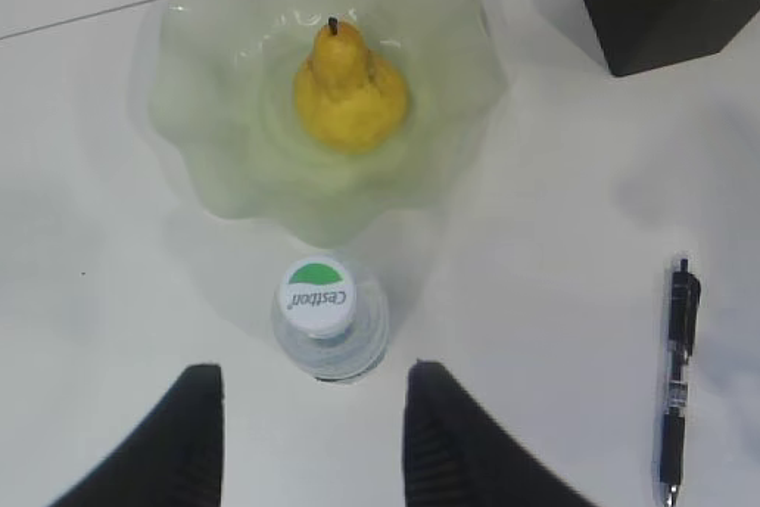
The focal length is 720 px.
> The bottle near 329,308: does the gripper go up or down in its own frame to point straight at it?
down
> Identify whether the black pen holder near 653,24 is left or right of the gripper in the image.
right
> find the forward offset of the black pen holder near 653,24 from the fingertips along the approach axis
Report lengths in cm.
33.2 centimeters
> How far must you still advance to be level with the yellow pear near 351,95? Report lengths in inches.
12.9 inches
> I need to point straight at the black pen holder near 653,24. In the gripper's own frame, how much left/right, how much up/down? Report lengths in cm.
right: 19.9 centimeters / up: 3.0 centimeters
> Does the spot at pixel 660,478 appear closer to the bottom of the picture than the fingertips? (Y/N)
Y
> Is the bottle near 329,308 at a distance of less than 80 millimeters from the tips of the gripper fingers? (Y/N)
N
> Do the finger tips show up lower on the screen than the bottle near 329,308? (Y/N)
Y
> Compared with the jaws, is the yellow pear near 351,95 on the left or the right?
right
